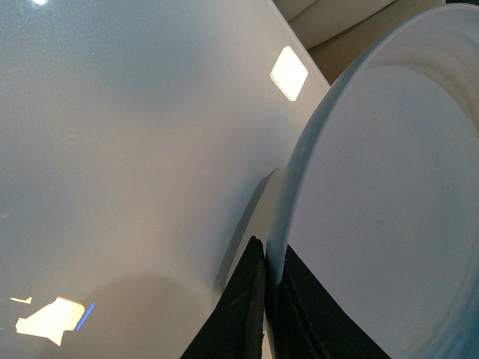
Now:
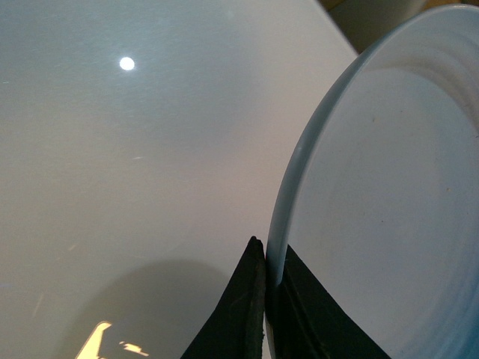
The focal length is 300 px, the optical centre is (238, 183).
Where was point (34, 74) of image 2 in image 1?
out of view
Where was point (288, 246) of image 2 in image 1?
on the gripper
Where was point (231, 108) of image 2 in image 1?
out of view
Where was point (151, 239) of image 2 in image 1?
out of view
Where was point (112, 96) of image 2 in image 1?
out of view
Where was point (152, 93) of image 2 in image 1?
out of view
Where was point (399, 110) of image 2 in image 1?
moved
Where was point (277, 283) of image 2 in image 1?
on the gripper
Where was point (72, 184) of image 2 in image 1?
out of view
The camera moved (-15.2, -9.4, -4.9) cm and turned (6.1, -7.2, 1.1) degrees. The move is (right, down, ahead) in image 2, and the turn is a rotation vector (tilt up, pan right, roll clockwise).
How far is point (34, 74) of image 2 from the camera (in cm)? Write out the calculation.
In image 1: out of view, so can't triangulate
Depth: about 28.7 cm
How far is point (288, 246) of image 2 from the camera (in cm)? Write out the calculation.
In image 1: it moves with the camera, so can't triangulate
Depth: about 8.9 cm
